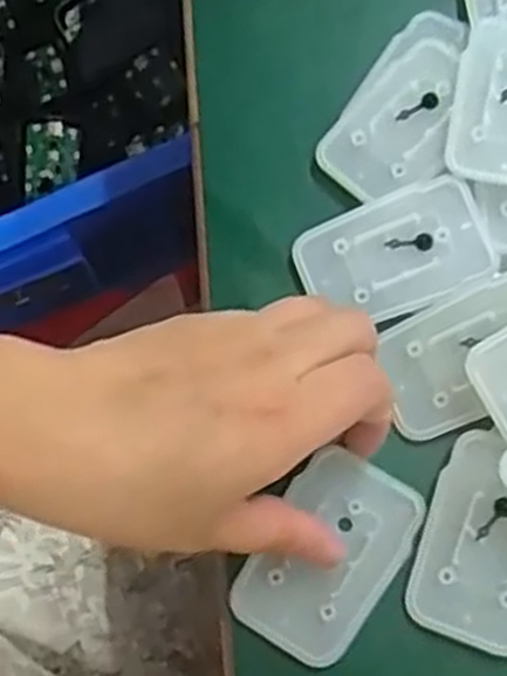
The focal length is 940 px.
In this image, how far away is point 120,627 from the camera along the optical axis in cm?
42.9

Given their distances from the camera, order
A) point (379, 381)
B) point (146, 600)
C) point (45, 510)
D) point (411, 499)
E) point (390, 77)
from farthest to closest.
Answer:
1. point (146, 600)
2. point (390, 77)
3. point (411, 499)
4. point (379, 381)
5. point (45, 510)

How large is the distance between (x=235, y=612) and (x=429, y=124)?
0.636 ft

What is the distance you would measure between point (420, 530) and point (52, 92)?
1.241 ft

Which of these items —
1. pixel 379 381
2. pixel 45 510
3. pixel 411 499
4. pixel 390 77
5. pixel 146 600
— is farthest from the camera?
pixel 146 600

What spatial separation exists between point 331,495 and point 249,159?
0.139 metres

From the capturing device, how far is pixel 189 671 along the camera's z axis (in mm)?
441

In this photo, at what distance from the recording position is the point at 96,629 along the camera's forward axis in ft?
1.401

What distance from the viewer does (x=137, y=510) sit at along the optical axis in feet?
0.865

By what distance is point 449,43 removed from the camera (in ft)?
1.228

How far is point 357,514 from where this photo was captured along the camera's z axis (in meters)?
0.324

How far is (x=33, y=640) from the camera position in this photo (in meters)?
0.419

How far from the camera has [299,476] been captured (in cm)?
32.8

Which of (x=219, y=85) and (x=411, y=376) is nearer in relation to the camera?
(x=411, y=376)

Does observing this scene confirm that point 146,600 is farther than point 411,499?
Yes

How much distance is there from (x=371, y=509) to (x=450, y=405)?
46 mm

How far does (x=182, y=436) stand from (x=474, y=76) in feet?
0.628

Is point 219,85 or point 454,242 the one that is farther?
point 219,85

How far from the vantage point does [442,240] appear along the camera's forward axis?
0.348m

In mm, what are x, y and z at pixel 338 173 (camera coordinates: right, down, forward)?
(33, -63, 367)

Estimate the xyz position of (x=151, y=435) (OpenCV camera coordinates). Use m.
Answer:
(-0.028, 0.027, 0.259)

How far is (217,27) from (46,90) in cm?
20.8

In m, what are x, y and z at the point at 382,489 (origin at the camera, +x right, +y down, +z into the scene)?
(0.045, 0.053, 0.327)
